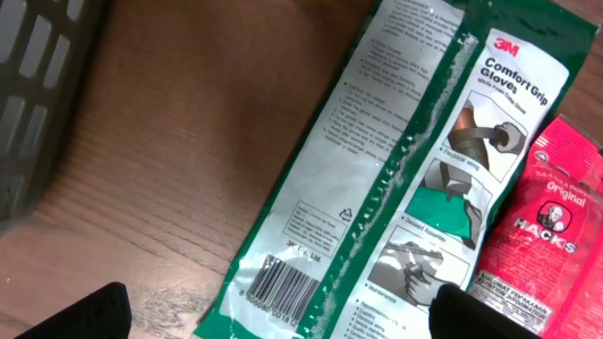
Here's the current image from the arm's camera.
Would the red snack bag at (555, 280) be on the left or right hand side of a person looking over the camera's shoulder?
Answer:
right
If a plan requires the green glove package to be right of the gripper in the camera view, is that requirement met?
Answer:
yes
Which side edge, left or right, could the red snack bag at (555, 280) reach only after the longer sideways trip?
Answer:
left
